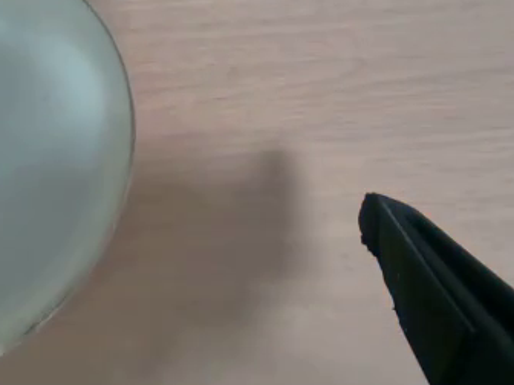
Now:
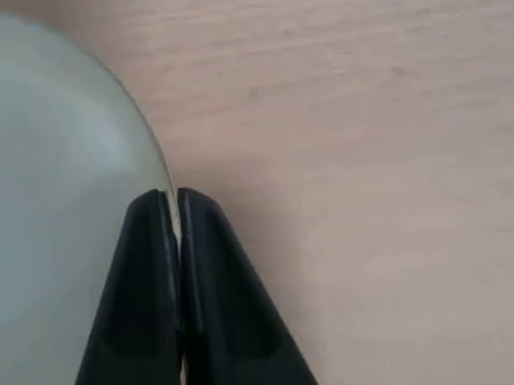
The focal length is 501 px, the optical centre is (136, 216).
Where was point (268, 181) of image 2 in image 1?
[238, 149]
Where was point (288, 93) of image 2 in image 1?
[261, 74]
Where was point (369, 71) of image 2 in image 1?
[334, 60]
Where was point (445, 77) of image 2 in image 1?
[400, 70]
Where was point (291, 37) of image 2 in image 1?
[268, 25]
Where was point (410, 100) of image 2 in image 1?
[368, 88]
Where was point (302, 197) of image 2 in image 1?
[266, 166]
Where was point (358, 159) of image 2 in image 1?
[318, 136]
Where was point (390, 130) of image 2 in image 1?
[348, 113]
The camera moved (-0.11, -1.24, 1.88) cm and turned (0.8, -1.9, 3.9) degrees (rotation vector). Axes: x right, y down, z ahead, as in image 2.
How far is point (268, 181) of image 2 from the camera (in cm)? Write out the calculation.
Same point in image 1: (238, 149)
Lens distortion: small
Without the rotation = (238, 149) rotated by (-0.8, 1.9, -3.9) degrees = (251, 148)
Shift in y = 148 - 181 = -33 px
Pixels from centre = 148 - 216 = -68 px
Depth = (focal length * move down - pixels from centre * move ahead) / shift = (501 * (-1.24) - (-68) * 1.88) / (-33) = (-621.24 - (-127.84)) / (-33) = -493.4 / (-33) = 15.0 cm
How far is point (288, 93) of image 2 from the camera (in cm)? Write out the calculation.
Same point in image 1: (261, 74)
Lens distortion: small
Without the rotation = (261, 74) rotated by (-0.8, 1.9, -3.9) degrees = (268, 72)
Shift in y = 72 - 93 = -21 px
Pixels from centre = 72 - 216 = -144 px
Depth = (focal length * move down - pixels from centre * move ahead) / shift = (501 * (-1.24) - (-144) * 1.88) / (-21) = (-621.24 - (-270.72)) / (-21) = -350.52 / (-21) = 16.7 cm
